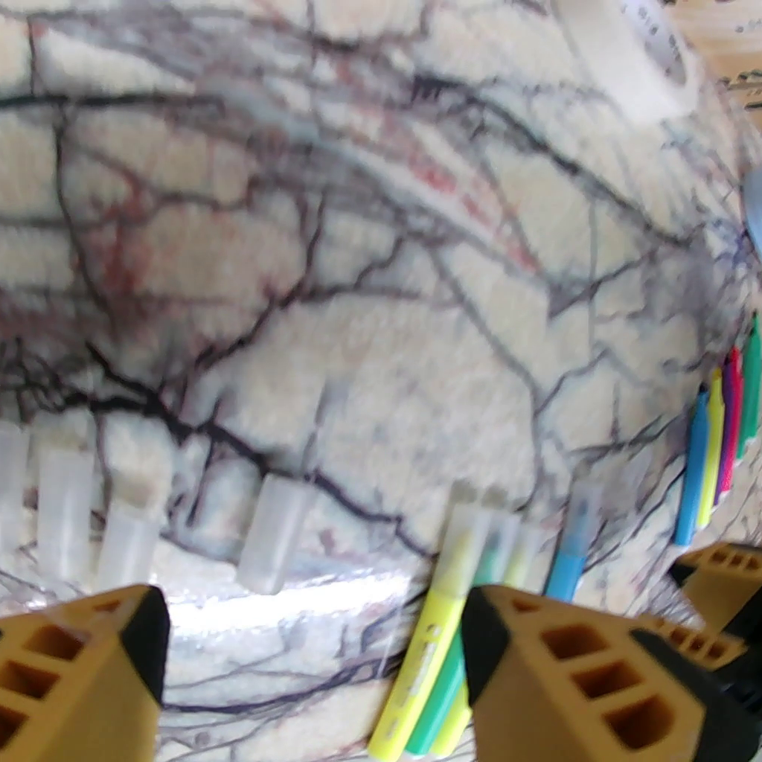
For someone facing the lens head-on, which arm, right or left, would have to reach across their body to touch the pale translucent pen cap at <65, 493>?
left

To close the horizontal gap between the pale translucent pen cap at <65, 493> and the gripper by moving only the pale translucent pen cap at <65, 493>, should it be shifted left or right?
right

